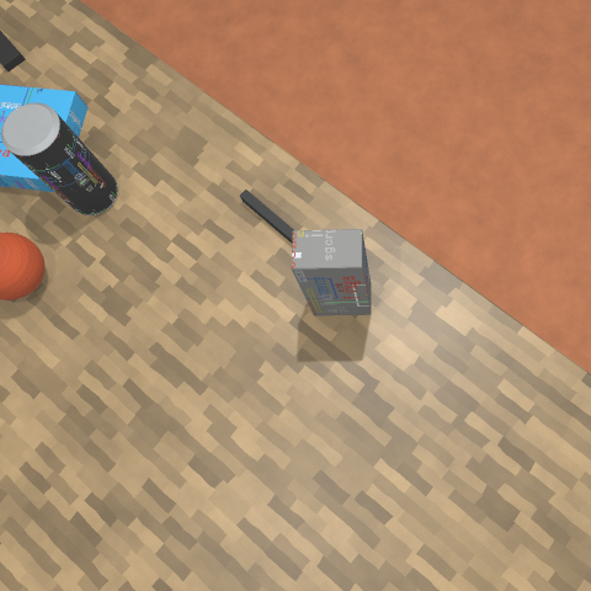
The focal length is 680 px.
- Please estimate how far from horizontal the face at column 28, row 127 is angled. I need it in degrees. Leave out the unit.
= 0
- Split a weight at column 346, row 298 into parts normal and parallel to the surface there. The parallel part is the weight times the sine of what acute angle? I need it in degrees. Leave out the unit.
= 90
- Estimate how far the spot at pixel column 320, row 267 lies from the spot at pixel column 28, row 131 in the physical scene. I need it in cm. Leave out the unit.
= 29.2
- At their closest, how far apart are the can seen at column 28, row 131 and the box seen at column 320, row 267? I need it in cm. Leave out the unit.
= 23.4
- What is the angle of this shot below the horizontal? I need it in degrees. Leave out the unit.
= 70
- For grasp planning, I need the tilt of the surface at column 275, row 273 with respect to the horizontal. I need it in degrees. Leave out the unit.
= 0
